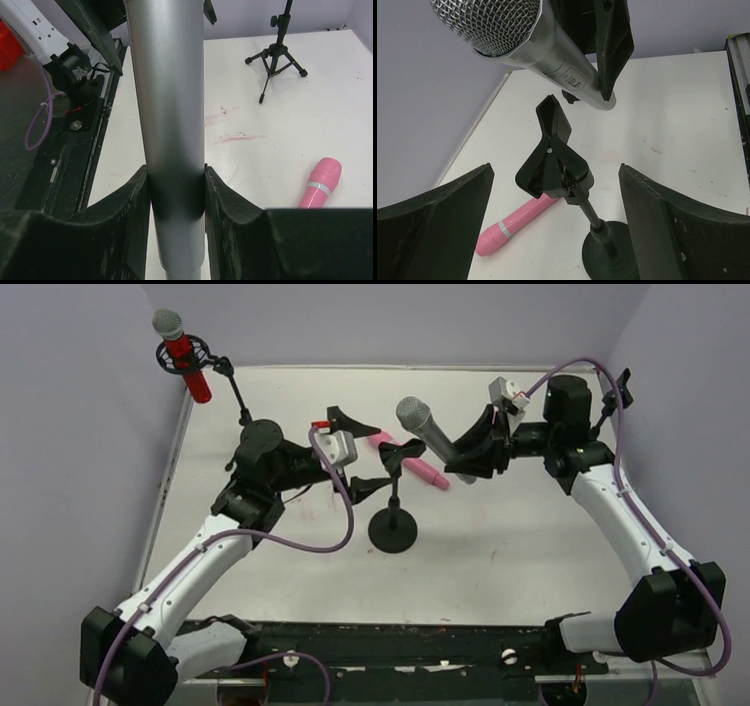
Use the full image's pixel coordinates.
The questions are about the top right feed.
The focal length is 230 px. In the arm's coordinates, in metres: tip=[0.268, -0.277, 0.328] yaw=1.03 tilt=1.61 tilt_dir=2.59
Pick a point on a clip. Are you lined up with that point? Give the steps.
Clip: pixel (552, 166)
Going straight down, the gripper lands at: (556, 173)
Gap right in the picture ~ -0.002 m
Gap up in the picture ~ 0.006 m
Picture right, in the arm's axes = (cos(yaw), sin(yaw)) = (cos(1.03), sin(1.03)) = (0.515, 0.857)
Picture up, in the arm's axes = (-sin(yaw), cos(yaw)) = (-0.857, 0.515)
Move = gap right * picture right + gap up * picture up = -0.002 * (0.515, 0.857) + 0.006 * (-0.857, 0.515) = (-0.006, 0.001) m
Goal = tip + move = (0.268, -0.277) + (-0.006, 0.001) = (0.262, -0.276) m
Distance to move = sqrt((-0.006)**2 + 0.001**2) = 0.006 m
Lined up (within 0.02 m)? 0.006 < 0.02, so yes
